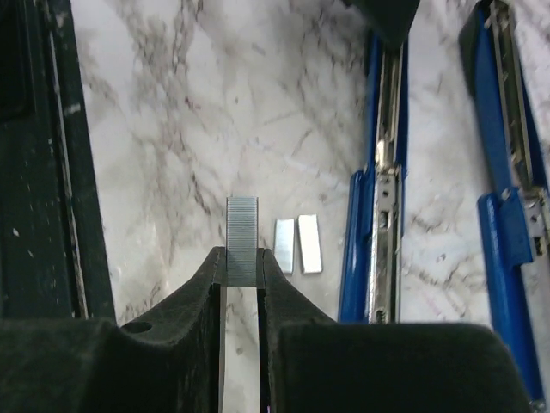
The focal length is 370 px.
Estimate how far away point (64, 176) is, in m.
0.26
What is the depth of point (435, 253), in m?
0.23
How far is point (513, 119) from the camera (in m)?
0.23
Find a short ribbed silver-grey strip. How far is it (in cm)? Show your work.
Position in the image: (240, 204)
Edges: (241, 197), (241, 286)
Size in the image = 286 - 197 = 89 px
True size: about 3.5 cm
Depth = focal length * true size / size in the image = 370 * 3.5 / 89 = 14.6 cm
